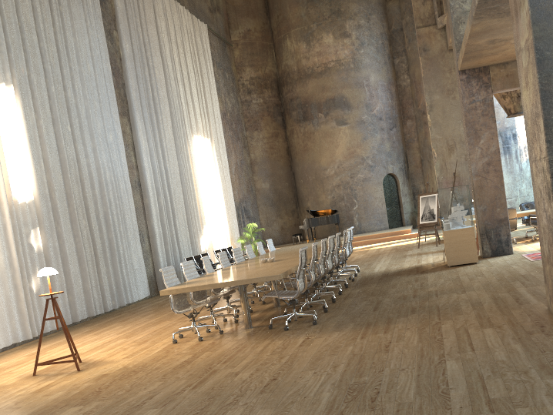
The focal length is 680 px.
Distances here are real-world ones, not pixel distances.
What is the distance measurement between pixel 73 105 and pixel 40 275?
6.91 meters

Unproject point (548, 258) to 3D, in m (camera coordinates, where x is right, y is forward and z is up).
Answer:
(2.82, 6.84, -0.52)

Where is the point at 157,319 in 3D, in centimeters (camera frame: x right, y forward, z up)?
(-211, 1202, -200)

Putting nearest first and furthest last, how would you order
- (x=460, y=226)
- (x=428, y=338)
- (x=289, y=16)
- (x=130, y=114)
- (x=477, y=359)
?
(x=477, y=359), (x=428, y=338), (x=130, y=114), (x=460, y=226), (x=289, y=16)

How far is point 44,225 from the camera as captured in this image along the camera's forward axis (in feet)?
41.0

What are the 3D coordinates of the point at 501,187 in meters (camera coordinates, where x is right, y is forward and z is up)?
(4.59, 13.67, 0.41)

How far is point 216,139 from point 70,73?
957 cm

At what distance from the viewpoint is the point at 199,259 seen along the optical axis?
1796 cm

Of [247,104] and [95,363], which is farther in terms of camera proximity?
[247,104]

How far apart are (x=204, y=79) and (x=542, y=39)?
18.4 m

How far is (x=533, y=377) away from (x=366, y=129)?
77.1 ft

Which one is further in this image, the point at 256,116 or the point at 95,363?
the point at 256,116

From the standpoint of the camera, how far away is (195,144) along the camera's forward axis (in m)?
21.5

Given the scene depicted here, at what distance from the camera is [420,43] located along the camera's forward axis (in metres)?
20.8

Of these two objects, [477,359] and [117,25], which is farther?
[117,25]

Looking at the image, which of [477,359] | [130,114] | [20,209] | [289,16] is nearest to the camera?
[477,359]

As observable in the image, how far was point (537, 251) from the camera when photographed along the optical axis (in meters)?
13.4

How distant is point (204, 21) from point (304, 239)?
32.7 feet

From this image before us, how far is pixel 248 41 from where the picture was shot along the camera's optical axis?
95.9 ft

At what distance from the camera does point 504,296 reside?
857 cm

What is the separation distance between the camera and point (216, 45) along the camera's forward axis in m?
26.5

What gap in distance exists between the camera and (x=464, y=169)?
2052cm

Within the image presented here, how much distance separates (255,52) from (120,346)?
70.7 ft
